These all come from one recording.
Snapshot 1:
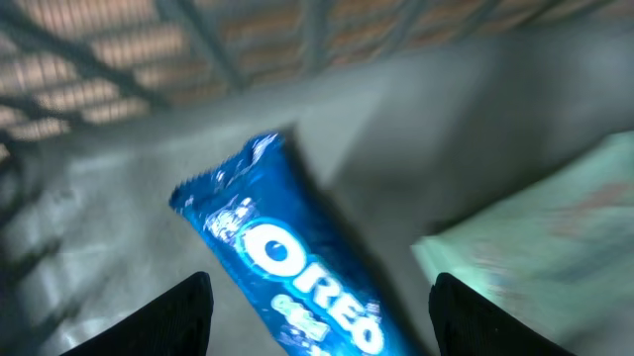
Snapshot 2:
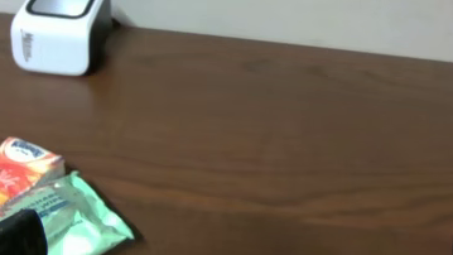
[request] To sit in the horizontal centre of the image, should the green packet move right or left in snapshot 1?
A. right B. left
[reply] B.
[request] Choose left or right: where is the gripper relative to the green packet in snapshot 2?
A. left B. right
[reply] B.
